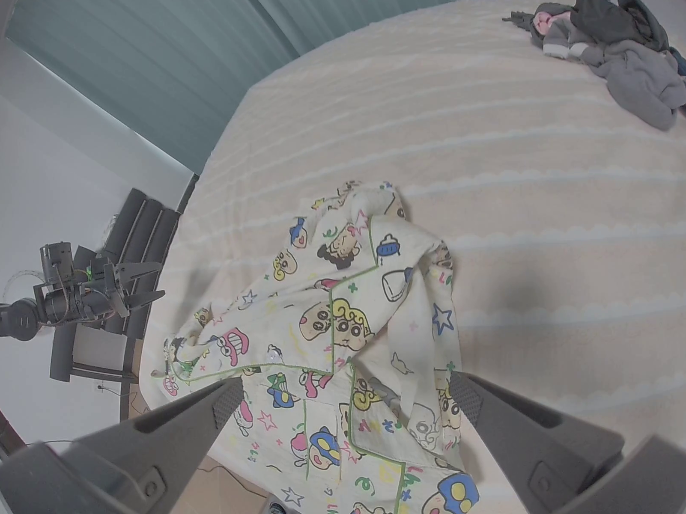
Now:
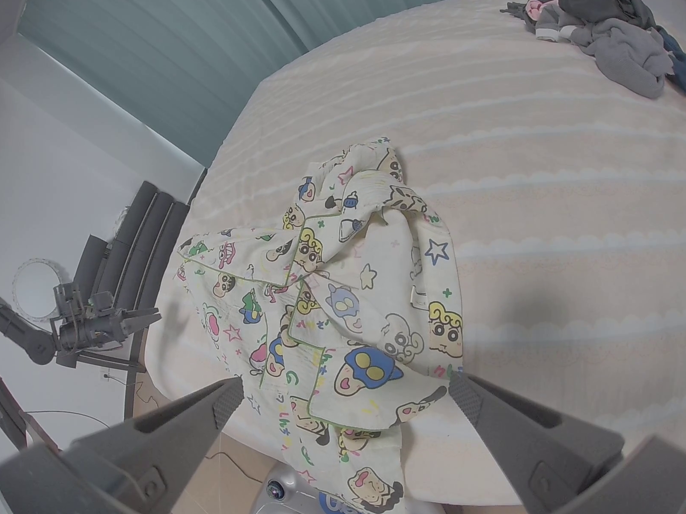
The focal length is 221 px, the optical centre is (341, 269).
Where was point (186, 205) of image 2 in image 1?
[175, 212]
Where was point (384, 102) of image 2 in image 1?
[381, 127]
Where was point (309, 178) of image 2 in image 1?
[301, 219]
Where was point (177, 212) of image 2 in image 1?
[166, 218]
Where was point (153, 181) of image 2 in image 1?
[142, 188]
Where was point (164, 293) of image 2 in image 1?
[155, 320]
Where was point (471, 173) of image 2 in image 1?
[477, 226]
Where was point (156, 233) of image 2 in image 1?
[146, 242]
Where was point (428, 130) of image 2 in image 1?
[431, 168]
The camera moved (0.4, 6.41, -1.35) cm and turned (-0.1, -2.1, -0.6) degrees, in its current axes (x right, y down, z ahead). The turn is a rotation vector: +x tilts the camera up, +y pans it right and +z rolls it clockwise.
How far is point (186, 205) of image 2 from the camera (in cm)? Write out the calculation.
Same point in image 1: (175, 212)
Lens distortion: too large to triangulate
Depth by eye ≈ 186.2 cm
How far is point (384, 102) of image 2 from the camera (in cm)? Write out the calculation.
Same point in image 1: (381, 127)
Lens distortion: too large to triangulate
Depth by eye ≈ 33.5 cm
